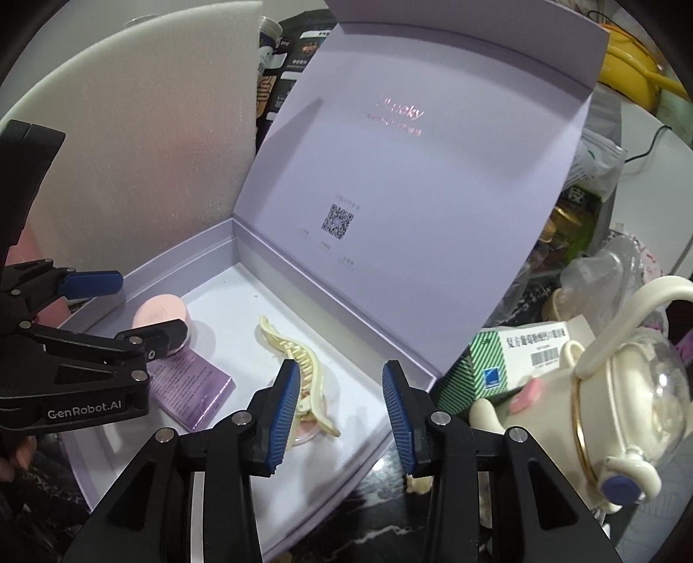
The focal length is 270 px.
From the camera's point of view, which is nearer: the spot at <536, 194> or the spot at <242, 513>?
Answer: The spot at <242, 513>.
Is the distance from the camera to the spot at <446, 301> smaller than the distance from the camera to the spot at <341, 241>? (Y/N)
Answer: Y.
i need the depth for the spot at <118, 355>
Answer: 8.5cm.
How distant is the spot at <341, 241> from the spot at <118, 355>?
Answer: 14.8cm.
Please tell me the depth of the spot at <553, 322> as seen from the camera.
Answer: 16.6cm.
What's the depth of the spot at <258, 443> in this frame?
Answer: 6.9cm.
